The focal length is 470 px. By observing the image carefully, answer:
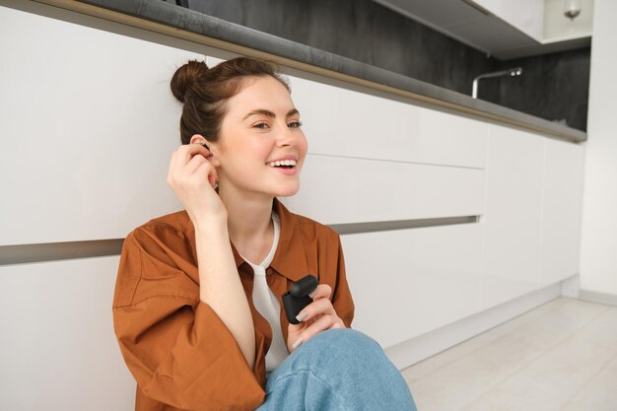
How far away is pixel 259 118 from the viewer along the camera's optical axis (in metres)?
0.84

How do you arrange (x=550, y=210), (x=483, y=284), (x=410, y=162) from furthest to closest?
1. (x=550, y=210)
2. (x=483, y=284)
3. (x=410, y=162)

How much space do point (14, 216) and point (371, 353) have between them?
0.59 metres

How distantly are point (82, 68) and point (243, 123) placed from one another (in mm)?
285

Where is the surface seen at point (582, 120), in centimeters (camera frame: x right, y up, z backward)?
(167, 52, -288)

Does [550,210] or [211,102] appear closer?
[211,102]

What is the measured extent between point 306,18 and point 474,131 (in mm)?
813

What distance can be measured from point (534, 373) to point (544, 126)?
116 cm

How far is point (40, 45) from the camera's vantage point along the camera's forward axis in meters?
0.76

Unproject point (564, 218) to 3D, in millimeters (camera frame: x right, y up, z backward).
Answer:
(1383, -69, -2566)

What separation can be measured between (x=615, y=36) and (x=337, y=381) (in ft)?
9.25

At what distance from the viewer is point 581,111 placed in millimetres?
2898

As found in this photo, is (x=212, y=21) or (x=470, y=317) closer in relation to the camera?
(x=212, y=21)

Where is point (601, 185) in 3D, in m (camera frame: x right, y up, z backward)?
(1.65, 0.11, -2.68)

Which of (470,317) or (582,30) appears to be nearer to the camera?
(470,317)

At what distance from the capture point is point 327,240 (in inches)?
39.5

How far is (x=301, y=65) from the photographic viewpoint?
116cm

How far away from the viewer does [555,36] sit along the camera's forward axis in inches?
113

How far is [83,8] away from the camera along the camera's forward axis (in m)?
0.79

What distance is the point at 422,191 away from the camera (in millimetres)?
1585

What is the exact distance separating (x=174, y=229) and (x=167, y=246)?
60mm

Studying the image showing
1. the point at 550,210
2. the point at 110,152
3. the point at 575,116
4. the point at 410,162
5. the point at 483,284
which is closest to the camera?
the point at 110,152

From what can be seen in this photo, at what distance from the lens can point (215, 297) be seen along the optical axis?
2.28 ft
